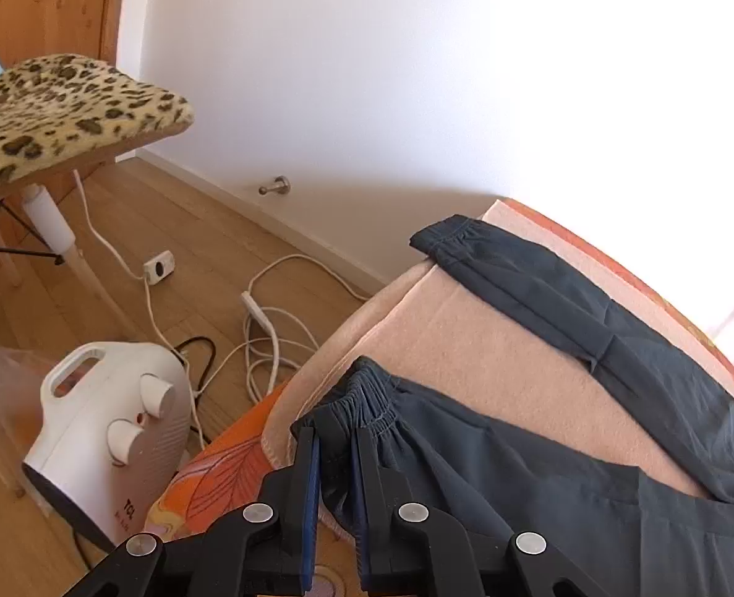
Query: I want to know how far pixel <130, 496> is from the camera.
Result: around 0.280 metres
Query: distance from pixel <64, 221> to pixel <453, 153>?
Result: around 0.638 metres
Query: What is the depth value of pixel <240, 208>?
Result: around 0.972 metres
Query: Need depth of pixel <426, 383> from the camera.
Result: around 0.219 metres
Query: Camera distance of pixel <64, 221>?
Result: around 0.398 metres
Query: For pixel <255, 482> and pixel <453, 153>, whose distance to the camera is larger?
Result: pixel <453, 153>
